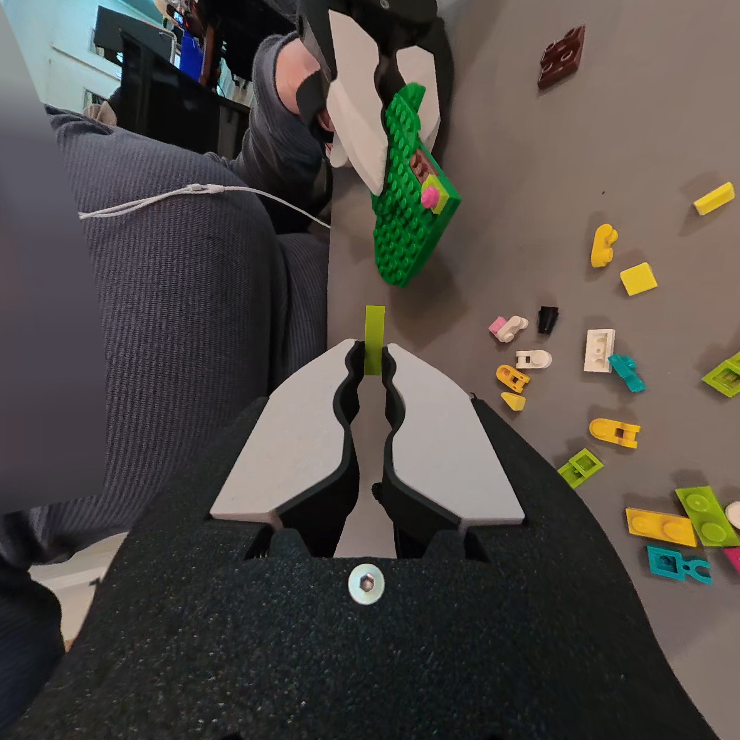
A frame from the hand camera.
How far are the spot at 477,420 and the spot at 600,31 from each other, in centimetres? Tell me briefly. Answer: Straight-line distance, the spot at 477,420 to the spot at 600,31: 17.3 centimetres.
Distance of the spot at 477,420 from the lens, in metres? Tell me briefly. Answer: The spot at 477,420 appears at a camera distance of 0.086 metres.
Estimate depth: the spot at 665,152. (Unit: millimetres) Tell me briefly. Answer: The camera sees the spot at 665,152 at a depth of 109 millimetres.
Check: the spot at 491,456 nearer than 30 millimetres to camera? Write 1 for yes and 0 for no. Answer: 0
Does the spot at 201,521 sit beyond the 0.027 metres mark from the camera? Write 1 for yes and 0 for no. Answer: 1
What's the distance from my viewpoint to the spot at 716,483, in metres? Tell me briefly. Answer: Measured from the camera, the spot at 716,483 is 0.094 metres away.
